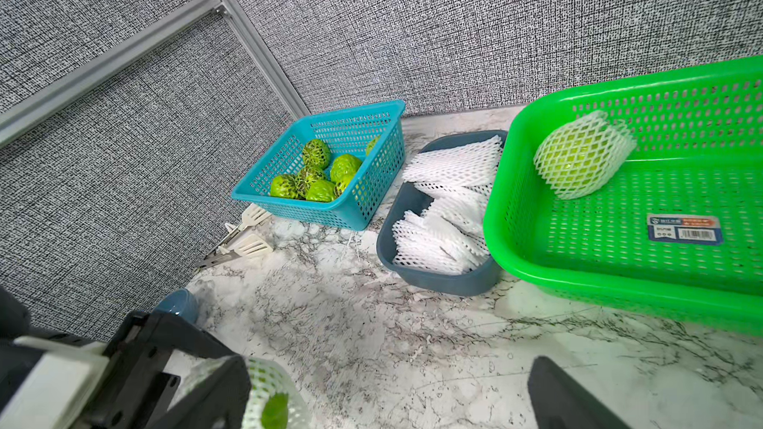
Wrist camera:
Counting only the direction the gripper points, the green basket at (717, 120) is ahead of the jaw tips by 0.25 m.
The left-right offset of the green basket with respect to the end effector is 0.34 m to the right.
Per the wrist feed, pointing the jaws at the green basket needs a move up.
